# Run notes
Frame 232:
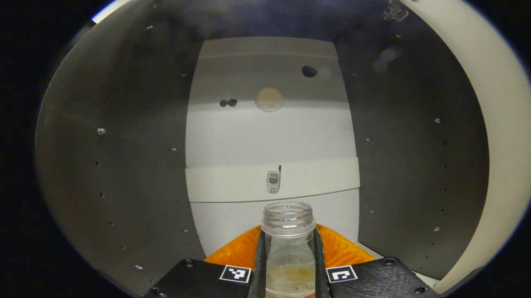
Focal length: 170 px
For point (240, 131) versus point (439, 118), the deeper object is point (240, 131).
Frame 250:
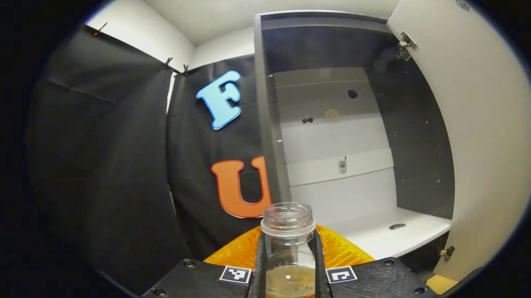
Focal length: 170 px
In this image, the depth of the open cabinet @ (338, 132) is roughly 487mm.
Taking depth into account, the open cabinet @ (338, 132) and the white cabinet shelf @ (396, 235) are 374mm apart.
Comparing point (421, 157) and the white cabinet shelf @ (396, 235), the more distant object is point (421, 157).
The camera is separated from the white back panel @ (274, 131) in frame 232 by 325mm.
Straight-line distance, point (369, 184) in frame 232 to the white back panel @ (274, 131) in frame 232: 218mm.
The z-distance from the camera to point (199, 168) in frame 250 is 744mm.
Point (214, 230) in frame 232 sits 304mm from the camera.
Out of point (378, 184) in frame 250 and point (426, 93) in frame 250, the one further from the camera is point (378, 184) in frame 250.
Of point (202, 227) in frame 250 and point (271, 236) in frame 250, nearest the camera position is point (271, 236) in frame 250.
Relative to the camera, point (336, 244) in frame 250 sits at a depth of 91mm.
